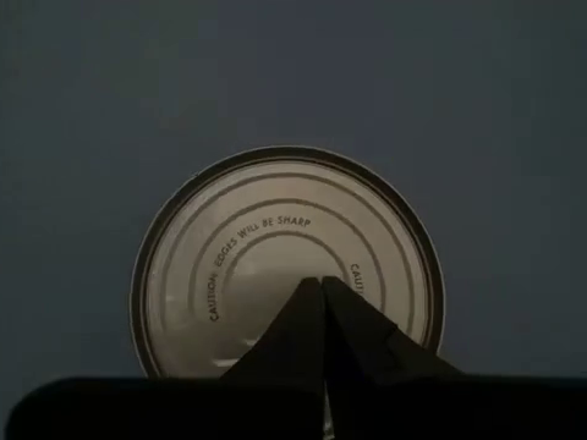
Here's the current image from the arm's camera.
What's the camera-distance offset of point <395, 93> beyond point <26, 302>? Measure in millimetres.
Around 23 millimeters.
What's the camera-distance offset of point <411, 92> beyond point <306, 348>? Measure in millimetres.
Around 95 millimeters.
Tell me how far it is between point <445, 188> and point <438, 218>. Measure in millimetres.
Around 12 millimeters.
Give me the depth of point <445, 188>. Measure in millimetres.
Around 152 millimeters.
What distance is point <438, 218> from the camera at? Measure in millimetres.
Around 149 millimeters.
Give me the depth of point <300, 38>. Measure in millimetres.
Around 165 millimeters.
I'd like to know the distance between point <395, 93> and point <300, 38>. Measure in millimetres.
Around 45 millimeters.
